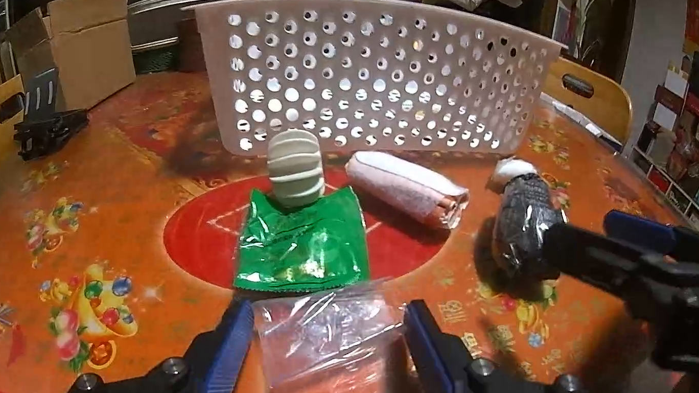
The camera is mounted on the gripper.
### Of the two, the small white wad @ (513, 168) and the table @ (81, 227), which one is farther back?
small white wad

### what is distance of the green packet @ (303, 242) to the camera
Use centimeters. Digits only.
15.3

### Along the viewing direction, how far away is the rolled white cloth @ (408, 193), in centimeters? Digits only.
17.4

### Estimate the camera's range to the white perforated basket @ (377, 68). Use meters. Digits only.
0.186

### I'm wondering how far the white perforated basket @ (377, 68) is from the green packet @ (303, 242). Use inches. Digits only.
4.9

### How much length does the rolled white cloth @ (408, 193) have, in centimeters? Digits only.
7.8

